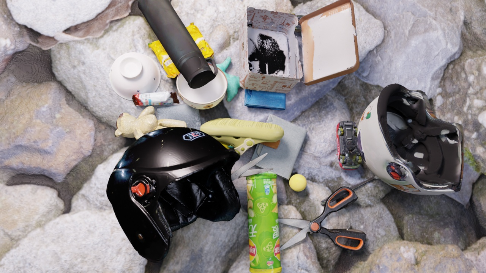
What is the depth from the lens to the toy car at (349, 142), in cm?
84.2
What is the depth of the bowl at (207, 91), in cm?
79.7
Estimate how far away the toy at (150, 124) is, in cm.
77.4
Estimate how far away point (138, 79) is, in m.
0.762
